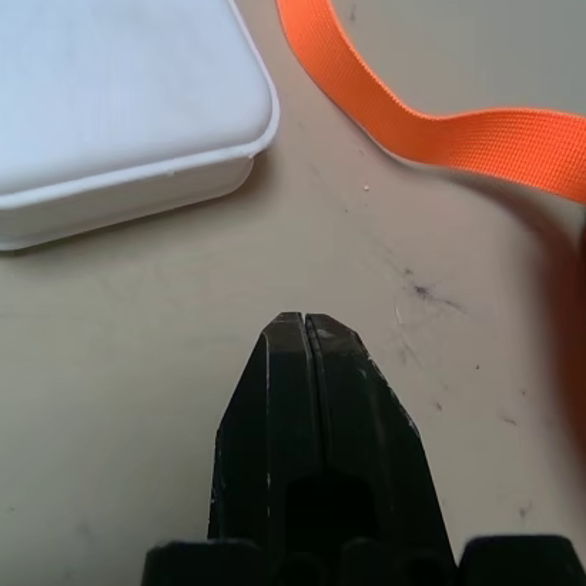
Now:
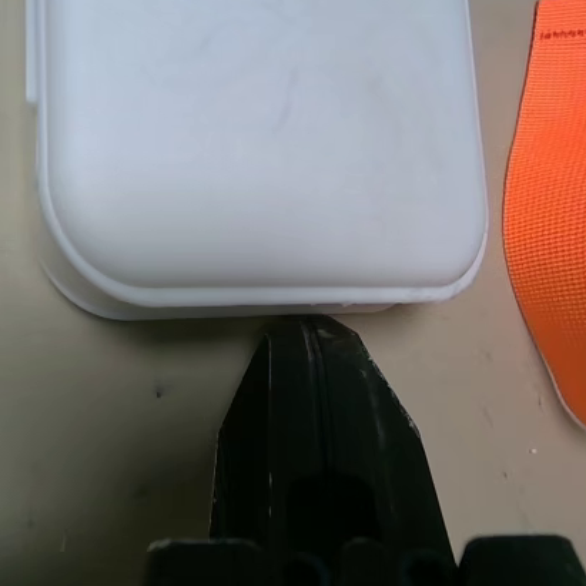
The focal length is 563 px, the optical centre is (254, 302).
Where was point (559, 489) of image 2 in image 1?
[405, 215]
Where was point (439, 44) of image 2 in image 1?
out of view
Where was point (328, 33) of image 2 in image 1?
out of view
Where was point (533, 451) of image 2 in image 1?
[369, 190]
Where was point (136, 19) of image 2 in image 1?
out of view
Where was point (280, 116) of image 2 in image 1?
out of view
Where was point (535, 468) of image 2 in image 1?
[375, 202]
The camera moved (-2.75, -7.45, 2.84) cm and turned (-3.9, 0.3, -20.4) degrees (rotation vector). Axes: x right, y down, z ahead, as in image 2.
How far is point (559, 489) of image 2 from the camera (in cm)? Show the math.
Match in image 1: (405, 215)
Lens distortion: small
With the camera's turn undone = (405, 215) rotated by (3.9, -0.3, 20.4) degrees = (431, 235)
Shift in y = 235 - 489 = -254 px
Pixels from centre = 235 - 302 = -67 px
Depth = (focal length * move down - pixels from centre * move ahead) / shift = (563 * (-7.45) - (-67) * 2.84) / (-254) = (-4194.35 - (-190.28)) / (-254) = -4004.07 / (-254) = 15.8 cm
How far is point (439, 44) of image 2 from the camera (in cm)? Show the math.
Match in image 1: out of view, so can't triangulate
Estimated depth: about 10.6 cm
